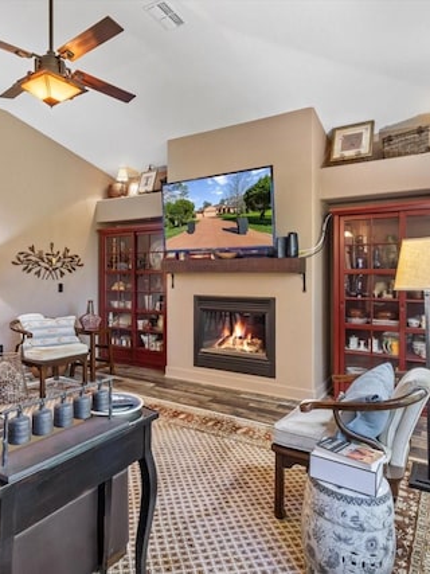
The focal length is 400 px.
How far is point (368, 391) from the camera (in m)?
1.943
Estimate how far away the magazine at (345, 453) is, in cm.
173.4
